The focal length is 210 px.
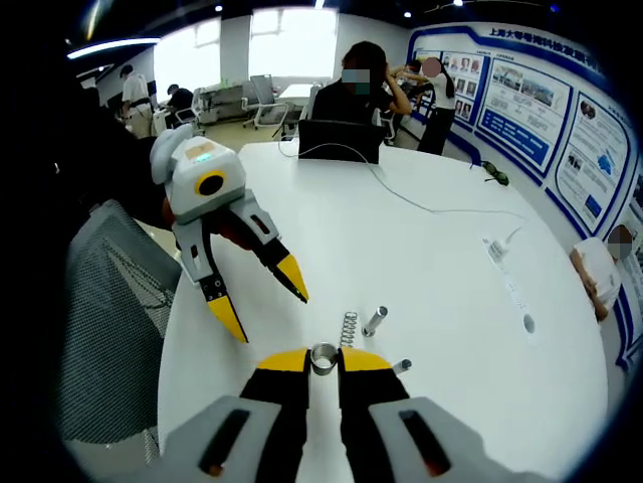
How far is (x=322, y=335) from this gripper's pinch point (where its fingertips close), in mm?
117

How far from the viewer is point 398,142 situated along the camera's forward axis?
3055 mm

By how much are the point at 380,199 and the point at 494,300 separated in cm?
30.9

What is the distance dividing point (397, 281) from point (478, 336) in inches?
6.29

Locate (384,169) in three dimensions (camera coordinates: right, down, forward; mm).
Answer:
(164, -220, 543)

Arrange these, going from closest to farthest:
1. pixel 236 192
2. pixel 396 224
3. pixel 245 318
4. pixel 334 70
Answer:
pixel 236 192 → pixel 245 318 → pixel 396 224 → pixel 334 70

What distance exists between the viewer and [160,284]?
250mm

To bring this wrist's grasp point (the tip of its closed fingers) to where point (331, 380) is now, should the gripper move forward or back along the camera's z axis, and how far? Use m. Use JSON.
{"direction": "forward", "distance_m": 0.074}

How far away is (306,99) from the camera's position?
5.246 feet

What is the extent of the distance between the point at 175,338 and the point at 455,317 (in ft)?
1.274

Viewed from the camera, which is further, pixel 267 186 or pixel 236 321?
pixel 267 186

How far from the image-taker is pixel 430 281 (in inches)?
11.77

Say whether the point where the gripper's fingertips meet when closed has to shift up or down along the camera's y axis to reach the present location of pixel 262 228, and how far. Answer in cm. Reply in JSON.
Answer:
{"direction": "up", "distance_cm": 8.2}

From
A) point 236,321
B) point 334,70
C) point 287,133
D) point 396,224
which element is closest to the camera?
point 236,321

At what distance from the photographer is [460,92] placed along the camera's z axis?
189.2cm

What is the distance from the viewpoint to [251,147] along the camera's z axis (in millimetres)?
604

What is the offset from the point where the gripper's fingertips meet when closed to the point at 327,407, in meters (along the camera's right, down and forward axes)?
(-0.002, 0.104, 0.053)

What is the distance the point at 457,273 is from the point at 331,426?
0.303 metres

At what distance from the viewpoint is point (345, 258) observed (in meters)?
0.318

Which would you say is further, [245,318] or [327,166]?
[327,166]

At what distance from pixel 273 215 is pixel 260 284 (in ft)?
0.477

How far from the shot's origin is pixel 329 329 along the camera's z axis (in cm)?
24.2

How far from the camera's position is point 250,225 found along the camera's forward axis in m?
0.199

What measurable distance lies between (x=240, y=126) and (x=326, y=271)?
4011 millimetres

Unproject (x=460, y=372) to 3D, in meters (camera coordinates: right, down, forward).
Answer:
(0.177, 0.162, 0.200)

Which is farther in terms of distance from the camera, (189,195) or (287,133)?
(287,133)

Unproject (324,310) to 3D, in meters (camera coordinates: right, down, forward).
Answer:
(-0.001, 0.077, 0.259)
